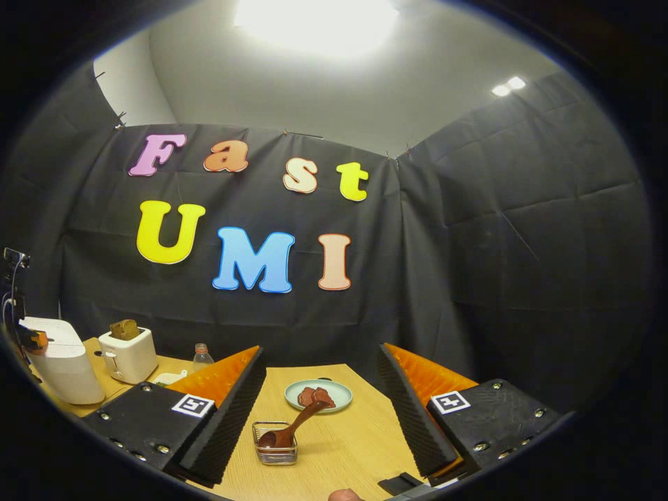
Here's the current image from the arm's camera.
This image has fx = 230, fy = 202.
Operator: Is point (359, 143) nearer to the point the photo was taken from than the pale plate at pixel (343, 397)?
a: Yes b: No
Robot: b
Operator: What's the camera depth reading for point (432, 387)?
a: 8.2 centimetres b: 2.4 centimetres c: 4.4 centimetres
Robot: a
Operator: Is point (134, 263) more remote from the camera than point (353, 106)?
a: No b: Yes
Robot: a
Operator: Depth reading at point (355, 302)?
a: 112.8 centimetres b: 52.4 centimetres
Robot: a
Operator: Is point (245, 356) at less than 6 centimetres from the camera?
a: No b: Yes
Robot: a
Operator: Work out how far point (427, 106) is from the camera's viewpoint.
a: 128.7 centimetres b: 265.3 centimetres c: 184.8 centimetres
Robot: c
